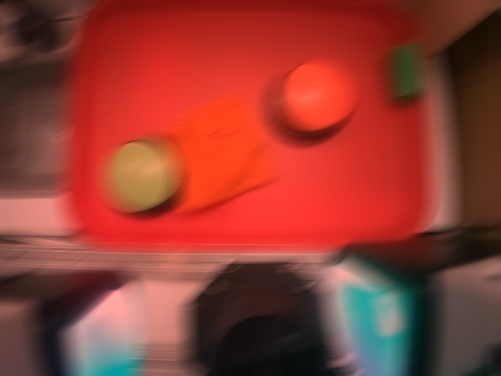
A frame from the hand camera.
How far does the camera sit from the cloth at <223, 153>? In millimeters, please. Approx. 261 millimetres.
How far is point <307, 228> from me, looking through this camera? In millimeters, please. Approx. 289 millimetres.
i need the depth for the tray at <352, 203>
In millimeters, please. Approx. 292 millimetres.
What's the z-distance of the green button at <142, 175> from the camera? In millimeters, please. Approx. 252 millimetres.
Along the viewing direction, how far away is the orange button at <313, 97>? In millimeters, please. Approx. 260 millimetres.
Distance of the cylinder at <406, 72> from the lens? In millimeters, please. Approx. 275 millimetres.
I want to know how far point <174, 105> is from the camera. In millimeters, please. Approx. 291 millimetres.
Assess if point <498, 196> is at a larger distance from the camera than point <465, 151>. No.
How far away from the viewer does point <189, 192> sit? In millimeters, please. Approx. 246 millimetres.
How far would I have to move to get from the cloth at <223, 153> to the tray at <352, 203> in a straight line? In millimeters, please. Approx. 158 millimetres.
